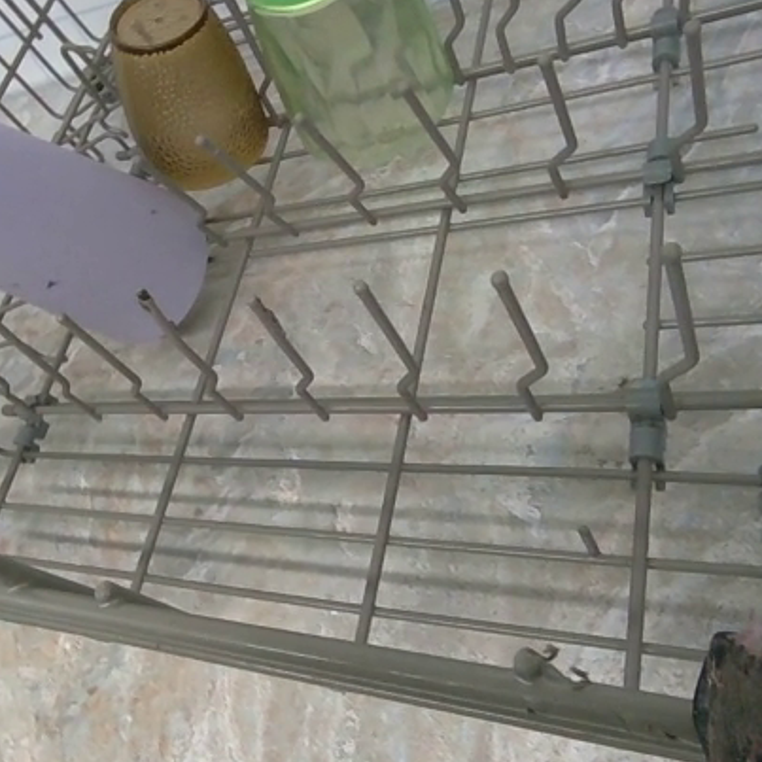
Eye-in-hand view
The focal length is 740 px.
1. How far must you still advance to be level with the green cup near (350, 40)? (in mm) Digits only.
276
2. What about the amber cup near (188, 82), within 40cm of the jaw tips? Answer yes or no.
Yes.
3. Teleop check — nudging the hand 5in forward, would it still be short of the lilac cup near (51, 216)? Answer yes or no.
Yes.
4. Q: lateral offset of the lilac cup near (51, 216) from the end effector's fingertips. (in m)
left by 0.118
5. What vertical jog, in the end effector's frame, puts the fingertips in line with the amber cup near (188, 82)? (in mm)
up by 58
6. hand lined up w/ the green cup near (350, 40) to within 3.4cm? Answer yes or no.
No.
